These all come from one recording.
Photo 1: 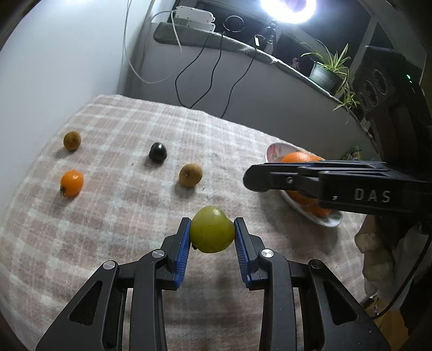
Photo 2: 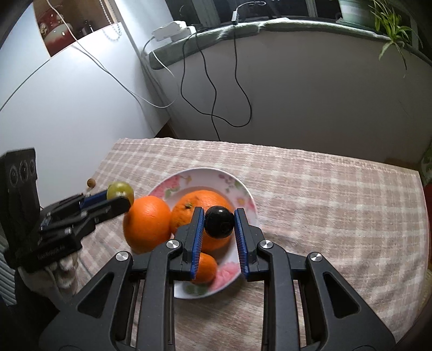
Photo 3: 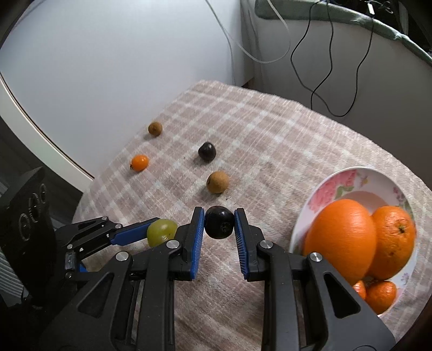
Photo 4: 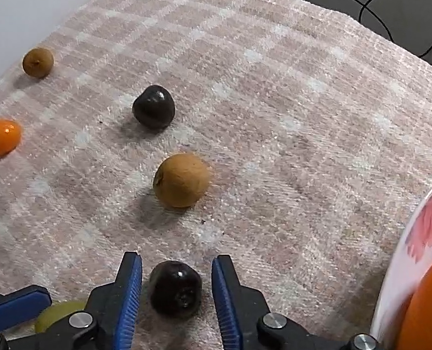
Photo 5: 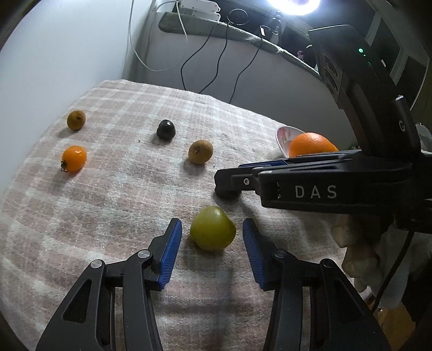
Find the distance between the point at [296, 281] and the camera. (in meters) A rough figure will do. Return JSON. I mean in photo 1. {"value_m": 0.06}
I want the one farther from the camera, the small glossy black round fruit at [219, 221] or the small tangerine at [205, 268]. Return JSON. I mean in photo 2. {"value": "small tangerine"}
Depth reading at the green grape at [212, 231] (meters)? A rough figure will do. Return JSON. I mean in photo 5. {"value_m": 0.11}
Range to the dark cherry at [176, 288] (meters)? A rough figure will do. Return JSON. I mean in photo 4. {"value_m": 0.12}
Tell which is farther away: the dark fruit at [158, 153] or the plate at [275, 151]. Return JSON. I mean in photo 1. {"value": "plate"}
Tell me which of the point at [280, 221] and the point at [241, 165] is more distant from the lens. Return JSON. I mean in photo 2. {"value": "point at [241, 165]"}
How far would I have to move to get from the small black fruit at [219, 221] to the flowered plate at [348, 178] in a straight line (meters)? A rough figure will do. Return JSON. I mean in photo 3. {"value_m": 0.15}
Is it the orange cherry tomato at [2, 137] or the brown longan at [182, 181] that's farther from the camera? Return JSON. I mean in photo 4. {"value": "orange cherry tomato"}
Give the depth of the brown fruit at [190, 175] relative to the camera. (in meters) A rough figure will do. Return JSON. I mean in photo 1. {"value_m": 0.18}
